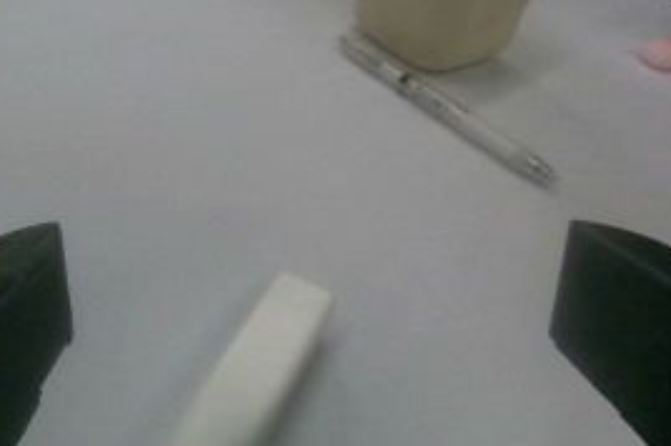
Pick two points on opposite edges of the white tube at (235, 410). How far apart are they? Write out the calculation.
Real size ≈ 1.9 cm
Edges: (204, 388), (269, 435)
Size in the image = √((269 - 204)² + (435 - 388)²) = 80 px
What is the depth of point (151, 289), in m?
0.183
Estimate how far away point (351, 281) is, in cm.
19.7
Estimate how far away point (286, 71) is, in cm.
30.1
